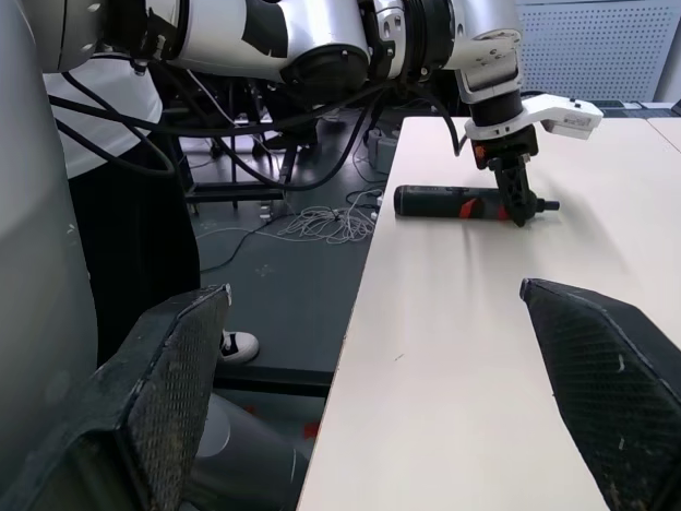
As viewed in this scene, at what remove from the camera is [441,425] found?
0.278 meters

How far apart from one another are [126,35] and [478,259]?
0.333 m

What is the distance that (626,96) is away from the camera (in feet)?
3.950

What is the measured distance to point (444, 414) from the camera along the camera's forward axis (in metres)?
0.284

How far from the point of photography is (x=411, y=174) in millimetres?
553

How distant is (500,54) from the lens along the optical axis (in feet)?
1.174

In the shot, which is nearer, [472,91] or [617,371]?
[617,371]

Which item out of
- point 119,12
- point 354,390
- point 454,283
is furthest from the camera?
point 454,283

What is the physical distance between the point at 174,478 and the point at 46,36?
263 mm

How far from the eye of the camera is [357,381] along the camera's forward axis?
312 millimetres

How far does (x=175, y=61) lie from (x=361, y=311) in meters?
0.234

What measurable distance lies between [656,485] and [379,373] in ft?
0.855

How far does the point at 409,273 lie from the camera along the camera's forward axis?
0.405m

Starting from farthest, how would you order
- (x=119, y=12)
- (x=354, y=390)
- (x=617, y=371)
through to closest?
(x=354, y=390) → (x=119, y=12) → (x=617, y=371)

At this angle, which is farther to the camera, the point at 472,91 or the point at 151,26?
the point at 472,91

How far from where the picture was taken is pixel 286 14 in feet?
0.971

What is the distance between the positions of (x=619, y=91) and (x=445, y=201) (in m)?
1.076

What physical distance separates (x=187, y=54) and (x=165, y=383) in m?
0.262

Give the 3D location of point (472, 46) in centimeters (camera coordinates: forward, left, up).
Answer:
(34.3, -10.5, 16.7)

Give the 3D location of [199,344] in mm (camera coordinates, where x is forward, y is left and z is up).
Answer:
(81, 27, -17)

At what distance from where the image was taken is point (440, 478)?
250 millimetres

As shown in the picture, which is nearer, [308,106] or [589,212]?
[308,106]

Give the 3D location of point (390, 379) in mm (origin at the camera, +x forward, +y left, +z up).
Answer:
(311, -36, -90)
